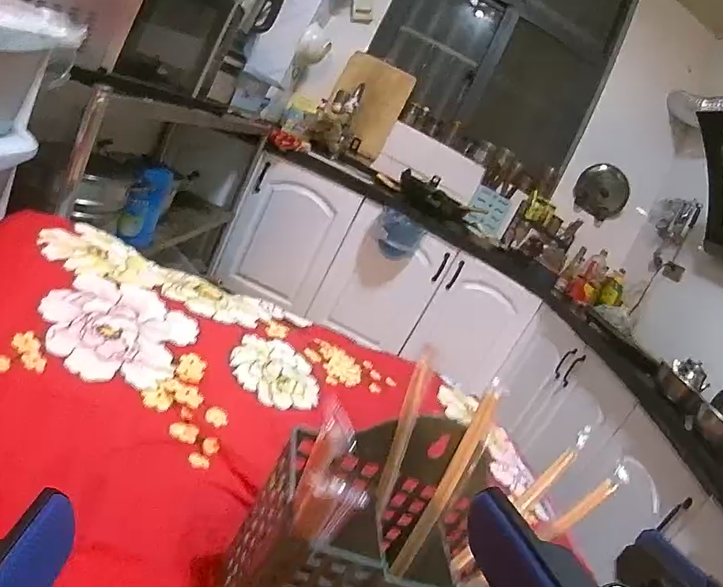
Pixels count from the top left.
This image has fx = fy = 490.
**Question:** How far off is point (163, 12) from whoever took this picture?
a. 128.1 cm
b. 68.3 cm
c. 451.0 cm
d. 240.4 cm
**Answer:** b.

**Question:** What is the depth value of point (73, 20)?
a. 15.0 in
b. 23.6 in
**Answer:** b.

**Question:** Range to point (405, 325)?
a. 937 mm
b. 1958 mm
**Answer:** b.

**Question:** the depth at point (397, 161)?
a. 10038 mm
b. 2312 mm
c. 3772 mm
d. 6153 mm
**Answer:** b.

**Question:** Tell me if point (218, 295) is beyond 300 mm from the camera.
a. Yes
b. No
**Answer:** a.

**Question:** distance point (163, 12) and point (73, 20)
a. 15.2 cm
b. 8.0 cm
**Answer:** a.

